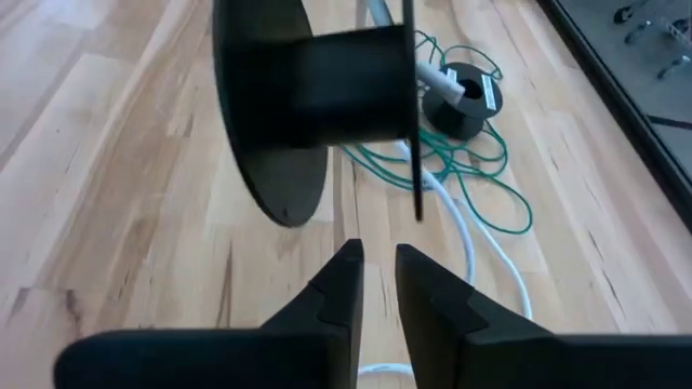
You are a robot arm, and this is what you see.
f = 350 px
Query: distance from the point at (211, 305) to the black spool at (314, 92)?
Result: 7 inches
Query: Of the two, the point at (623, 28) and the black spool at (314, 92), which is closest to the camera?
Result: the black spool at (314, 92)
Query: Where along the depth axis is the point at (530, 40), counting from the camera?
Result: 20 inches
Query: Depth-wise, the point at (644, 72) or the point at (549, 29): which comes first?
Result: the point at (549, 29)
Query: Distance, the point at (530, 40) to the point at (549, 29)?
Result: 3 inches
Query: Which object lies further away from the lens, the point at (145, 312) or the point at (260, 255)?
Result: the point at (260, 255)
